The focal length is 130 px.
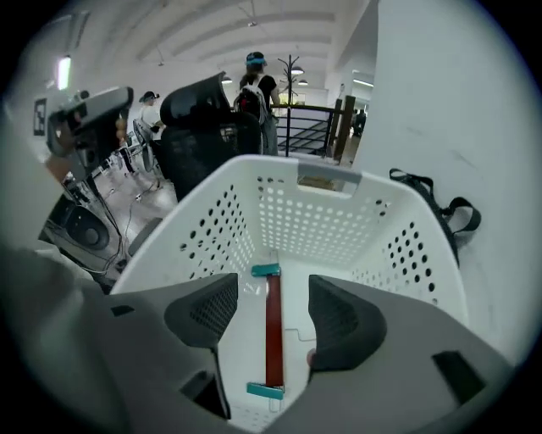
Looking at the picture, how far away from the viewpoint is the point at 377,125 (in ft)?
2.119

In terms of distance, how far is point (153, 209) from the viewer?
1498mm

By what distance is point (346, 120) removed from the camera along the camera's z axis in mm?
1669

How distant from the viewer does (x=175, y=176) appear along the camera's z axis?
541mm

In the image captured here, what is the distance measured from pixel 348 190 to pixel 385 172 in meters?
0.655

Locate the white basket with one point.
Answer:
(322, 175)

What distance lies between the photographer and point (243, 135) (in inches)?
15.34

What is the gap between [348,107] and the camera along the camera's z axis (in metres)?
1.511

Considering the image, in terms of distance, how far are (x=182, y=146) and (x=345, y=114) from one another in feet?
7.638

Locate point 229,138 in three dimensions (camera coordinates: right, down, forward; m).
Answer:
(-0.151, -0.263, 0.409)

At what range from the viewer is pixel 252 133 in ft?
1.232

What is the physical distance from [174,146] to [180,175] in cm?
14.0

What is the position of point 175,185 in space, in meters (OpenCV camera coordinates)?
(-0.501, -0.141, 0.567)

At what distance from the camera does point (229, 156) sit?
17.63 inches

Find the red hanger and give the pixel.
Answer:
[273, 330]
